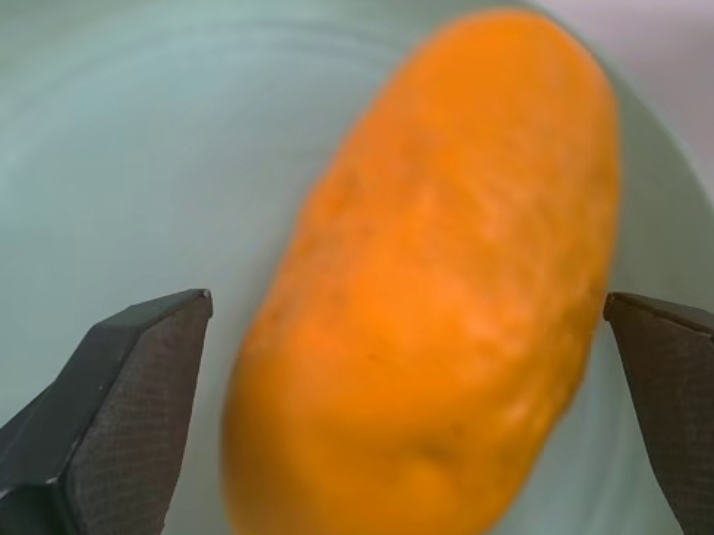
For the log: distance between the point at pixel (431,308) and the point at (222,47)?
~10.7 cm.
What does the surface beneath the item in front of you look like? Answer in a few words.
A smooth, pale green dish
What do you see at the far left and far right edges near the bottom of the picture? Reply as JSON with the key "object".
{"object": "gripper fingers"}
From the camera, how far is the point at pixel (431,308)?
~7.3 cm.
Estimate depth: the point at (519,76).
~8.7 cm.
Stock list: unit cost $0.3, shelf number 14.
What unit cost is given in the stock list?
The unit cost is $0.3.
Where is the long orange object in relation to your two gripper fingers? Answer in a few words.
Between the two fingers
